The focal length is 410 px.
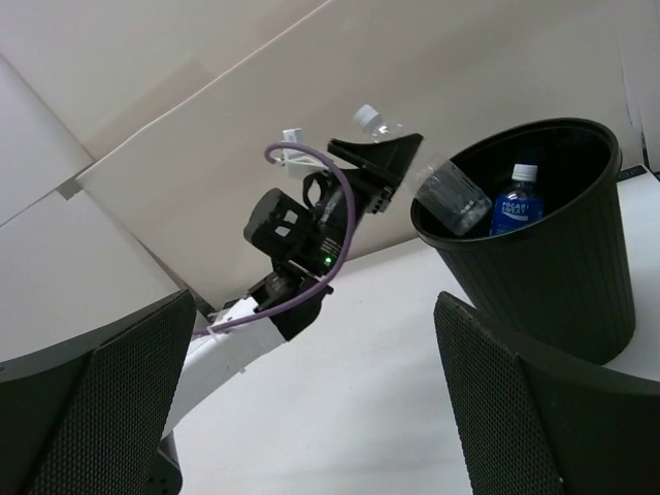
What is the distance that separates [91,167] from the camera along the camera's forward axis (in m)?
1.01

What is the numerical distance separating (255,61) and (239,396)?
69.4cm

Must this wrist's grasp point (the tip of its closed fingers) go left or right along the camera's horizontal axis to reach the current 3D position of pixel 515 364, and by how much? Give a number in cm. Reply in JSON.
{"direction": "right", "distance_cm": 4.4}

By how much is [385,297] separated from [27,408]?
32.29 inches

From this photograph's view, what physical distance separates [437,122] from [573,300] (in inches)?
18.58

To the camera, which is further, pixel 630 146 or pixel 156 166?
pixel 156 166

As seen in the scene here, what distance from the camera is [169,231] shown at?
1.11m

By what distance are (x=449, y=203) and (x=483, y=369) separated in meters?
0.46

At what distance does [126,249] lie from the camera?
1104 mm

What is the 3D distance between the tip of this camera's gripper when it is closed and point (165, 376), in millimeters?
56

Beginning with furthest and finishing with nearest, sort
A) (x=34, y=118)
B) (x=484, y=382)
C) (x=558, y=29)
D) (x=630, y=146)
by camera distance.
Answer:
(x=34, y=118) > (x=630, y=146) > (x=558, y=29) > (x=484, y=382)

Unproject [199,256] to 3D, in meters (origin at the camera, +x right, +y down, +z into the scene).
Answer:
(-0.374, 0.007, 1.154)

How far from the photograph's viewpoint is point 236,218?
1043 millimetres

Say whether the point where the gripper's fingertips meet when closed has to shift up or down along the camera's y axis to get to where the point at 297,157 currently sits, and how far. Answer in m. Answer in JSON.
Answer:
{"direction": "up", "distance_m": 0.136}

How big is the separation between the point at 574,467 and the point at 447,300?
0.232ft

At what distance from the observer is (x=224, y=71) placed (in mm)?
846

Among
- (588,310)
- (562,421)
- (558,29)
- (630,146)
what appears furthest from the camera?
(630,146)

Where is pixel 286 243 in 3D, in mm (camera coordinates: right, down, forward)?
(-50, -11, 459)

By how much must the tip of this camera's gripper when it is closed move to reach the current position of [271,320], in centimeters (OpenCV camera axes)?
(-6.2, 6.1, 32.1)

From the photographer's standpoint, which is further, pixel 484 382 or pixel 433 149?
pixel 433 149

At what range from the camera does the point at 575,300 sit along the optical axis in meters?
0.46

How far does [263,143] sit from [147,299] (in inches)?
22.30

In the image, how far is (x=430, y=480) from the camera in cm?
53.0

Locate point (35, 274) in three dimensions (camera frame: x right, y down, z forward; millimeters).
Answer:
(-657, 47, 890)

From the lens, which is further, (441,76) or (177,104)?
(177,104)

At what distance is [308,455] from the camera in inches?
26.13

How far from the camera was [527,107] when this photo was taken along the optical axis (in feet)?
2.47
